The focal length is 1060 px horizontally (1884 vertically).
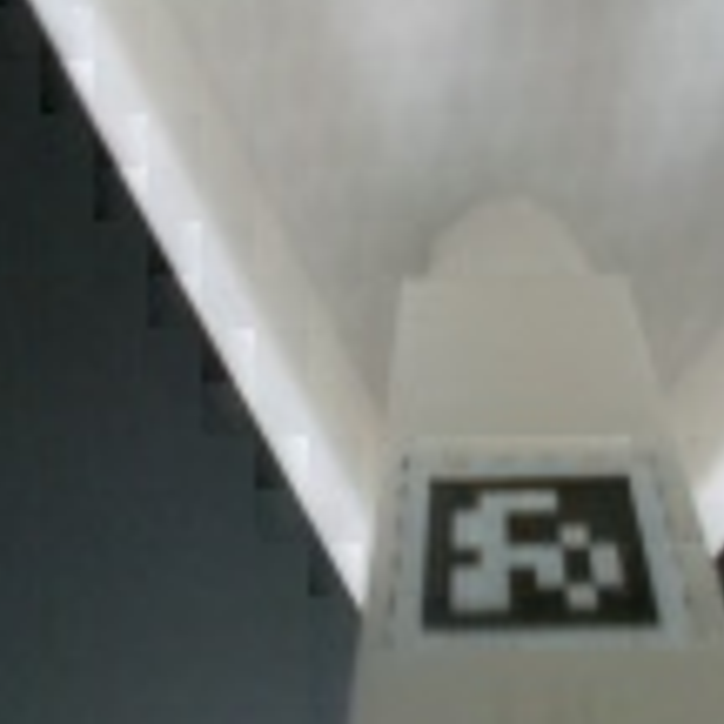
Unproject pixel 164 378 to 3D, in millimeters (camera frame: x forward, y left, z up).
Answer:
(186, 34, -2)

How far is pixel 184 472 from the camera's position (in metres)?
0.19

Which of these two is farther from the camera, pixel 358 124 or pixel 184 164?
pixel 358 124

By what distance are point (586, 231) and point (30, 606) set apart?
0.345ft

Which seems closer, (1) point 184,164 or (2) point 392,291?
(1) point 184,164

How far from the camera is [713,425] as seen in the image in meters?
0.16

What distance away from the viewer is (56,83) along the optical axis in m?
0.18

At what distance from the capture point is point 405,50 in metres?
0.17

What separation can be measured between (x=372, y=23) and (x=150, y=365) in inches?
1.99

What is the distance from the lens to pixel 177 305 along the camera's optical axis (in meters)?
0.18

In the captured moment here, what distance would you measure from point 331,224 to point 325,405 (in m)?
0.02

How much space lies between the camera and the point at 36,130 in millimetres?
181

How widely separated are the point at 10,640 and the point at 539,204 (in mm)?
104

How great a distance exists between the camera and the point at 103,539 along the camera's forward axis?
0.19 metres

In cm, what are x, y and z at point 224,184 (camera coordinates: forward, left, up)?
(16.0, 2.0, 1.5)

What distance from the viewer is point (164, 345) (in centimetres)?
18.5

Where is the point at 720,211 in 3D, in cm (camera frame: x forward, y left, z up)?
(17.0, -5.9, 1.4)

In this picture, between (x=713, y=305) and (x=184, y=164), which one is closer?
(x=184, y=164)

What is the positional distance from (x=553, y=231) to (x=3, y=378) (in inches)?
3.71

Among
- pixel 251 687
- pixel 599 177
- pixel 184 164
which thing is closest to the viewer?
pixel 184 164

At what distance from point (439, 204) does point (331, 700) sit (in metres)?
0.06

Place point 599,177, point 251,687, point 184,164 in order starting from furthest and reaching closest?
point 251,687 > point 599,177 > point 184,164

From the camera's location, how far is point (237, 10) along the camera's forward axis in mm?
173
